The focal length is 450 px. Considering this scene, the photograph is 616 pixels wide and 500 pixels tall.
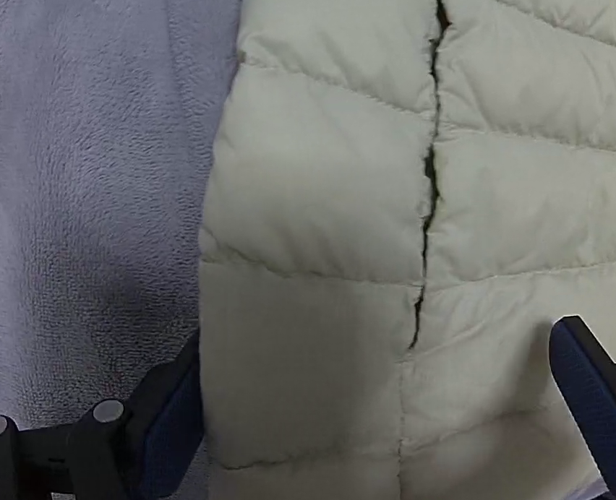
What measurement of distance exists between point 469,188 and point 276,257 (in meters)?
0.048

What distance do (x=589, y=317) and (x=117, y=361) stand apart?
13.8 centimetres

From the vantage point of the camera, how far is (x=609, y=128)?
0.367 ft

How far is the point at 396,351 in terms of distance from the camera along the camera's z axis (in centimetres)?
9.7

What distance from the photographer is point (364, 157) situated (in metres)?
0.090

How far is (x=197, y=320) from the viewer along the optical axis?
12.5 centimetres

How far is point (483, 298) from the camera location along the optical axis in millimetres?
102

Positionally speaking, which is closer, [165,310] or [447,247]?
[447,247]

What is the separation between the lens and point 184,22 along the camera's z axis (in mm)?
117

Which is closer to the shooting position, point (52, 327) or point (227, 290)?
point (227, 290)

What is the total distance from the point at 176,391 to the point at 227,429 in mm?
15

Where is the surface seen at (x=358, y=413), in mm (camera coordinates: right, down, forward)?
(10, 37, 96)

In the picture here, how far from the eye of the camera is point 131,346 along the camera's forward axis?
0.397 feet

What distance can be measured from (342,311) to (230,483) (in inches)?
1.98

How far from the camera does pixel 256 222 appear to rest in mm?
85

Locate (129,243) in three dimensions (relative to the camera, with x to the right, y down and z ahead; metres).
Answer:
(-0.051, -0.001, 0.120)

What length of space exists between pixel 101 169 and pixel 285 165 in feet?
0.211

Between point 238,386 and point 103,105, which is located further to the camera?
point 103,105

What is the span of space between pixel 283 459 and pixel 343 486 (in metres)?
0.016

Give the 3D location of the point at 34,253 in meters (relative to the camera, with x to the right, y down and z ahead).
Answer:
(-0.082, 0.003, 0.114)

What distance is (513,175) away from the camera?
0.336ft
